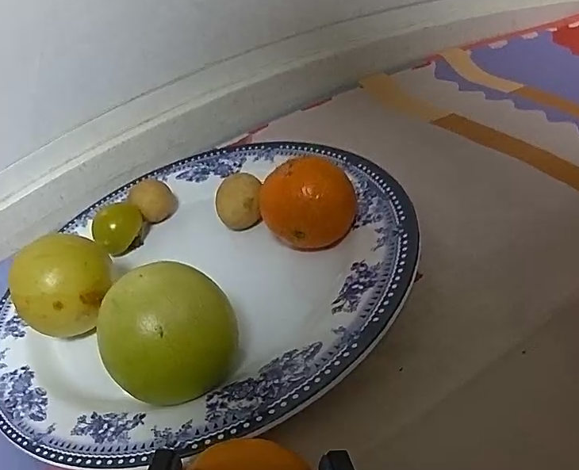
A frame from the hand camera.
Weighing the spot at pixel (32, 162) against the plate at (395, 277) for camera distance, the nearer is the plate at (395, 277).
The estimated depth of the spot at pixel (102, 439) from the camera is 14.7cm.
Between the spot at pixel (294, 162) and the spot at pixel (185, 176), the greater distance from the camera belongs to the spot at pixel (185, 176).
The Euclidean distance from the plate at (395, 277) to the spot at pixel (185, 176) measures 17.1cm.
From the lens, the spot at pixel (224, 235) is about 25.0cm away.
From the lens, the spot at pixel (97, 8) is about 27.0cm away.
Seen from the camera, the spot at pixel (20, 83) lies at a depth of 26.5cm.
